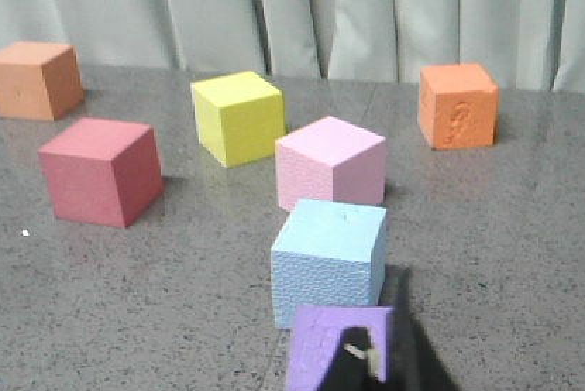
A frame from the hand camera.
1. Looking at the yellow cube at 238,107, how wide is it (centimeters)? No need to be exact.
Something like 8 centimeters.
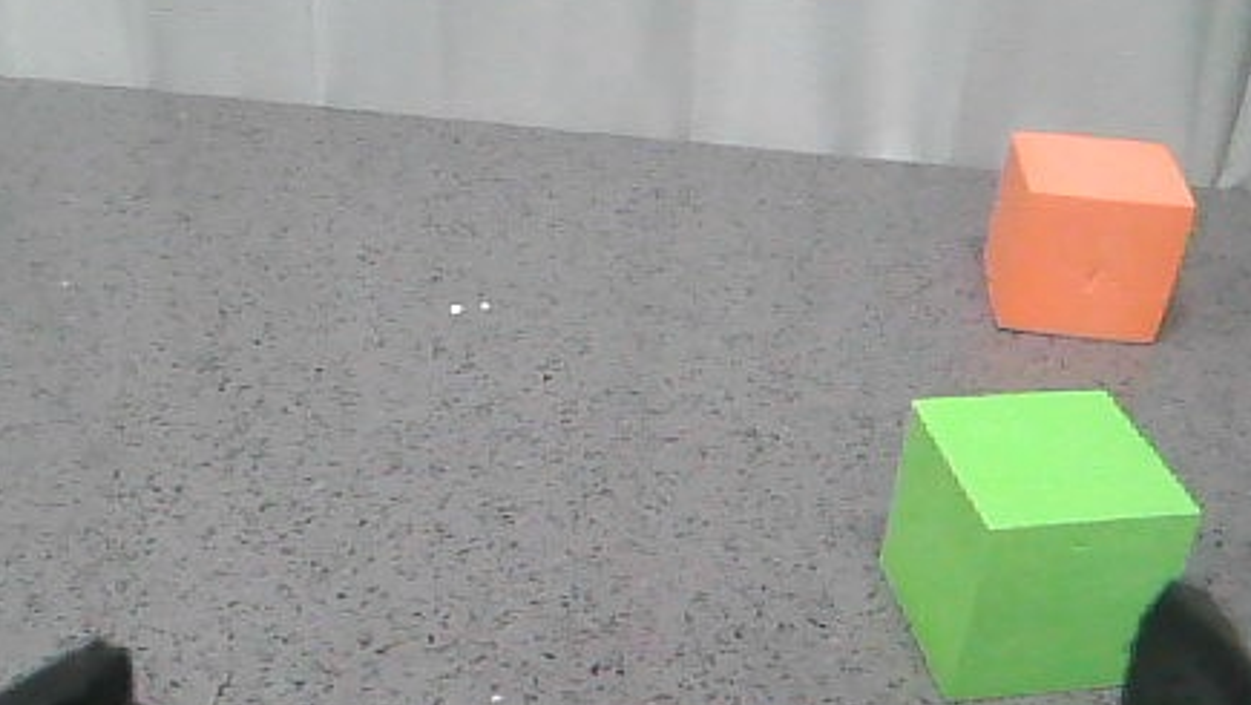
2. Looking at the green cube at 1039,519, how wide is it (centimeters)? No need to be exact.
Something like 9 centimeters.
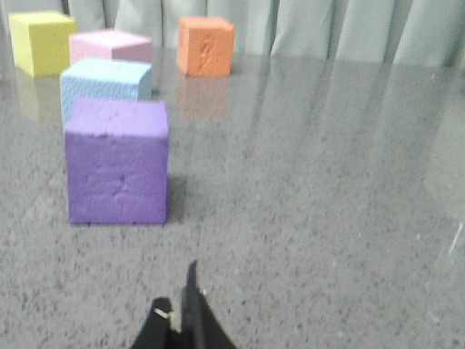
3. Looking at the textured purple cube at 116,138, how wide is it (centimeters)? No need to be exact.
Something like 6 centimeters.
